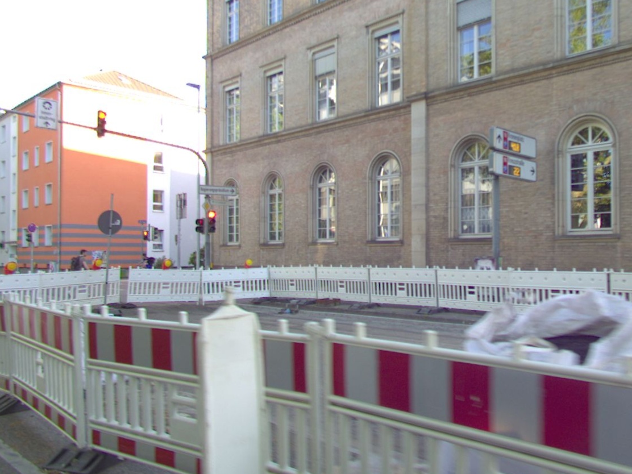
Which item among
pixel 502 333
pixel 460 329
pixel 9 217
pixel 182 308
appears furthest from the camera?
pixel 9 217

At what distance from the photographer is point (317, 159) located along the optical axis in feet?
67.7

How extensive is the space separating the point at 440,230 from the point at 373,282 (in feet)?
8.57

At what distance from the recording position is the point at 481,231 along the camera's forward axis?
59.5 ft

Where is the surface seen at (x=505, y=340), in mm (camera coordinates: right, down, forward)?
(3568, 1882, 10279)

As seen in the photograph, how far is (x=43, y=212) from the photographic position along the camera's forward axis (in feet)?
136

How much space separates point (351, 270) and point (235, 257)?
390 inches

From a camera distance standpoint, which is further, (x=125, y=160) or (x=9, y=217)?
(x=9, y=217)

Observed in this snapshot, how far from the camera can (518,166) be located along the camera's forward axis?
12789 millimetres

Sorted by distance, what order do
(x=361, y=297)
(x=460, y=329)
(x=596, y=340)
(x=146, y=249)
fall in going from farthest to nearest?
(x=146, y=249) > (x=361, y=297) > (x=460, y=329) > (x=596, y=340)

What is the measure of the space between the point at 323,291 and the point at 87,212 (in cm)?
2776

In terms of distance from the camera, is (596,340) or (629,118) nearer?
(596,340)

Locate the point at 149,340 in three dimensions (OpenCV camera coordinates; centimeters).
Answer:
(-301, 185, 1093)

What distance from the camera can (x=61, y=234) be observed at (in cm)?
3886

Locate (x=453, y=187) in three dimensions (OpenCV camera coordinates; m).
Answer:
(3.89, -1.37, 15.66)

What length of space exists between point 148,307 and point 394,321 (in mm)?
7561

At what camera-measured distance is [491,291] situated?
12.3 m

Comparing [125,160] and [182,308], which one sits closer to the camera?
[182,308]

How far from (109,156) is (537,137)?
33.3 meters

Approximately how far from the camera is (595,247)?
1246 cm

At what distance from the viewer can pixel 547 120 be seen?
13.4 meters

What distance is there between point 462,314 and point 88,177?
32.8m

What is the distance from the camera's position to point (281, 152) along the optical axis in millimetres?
22245
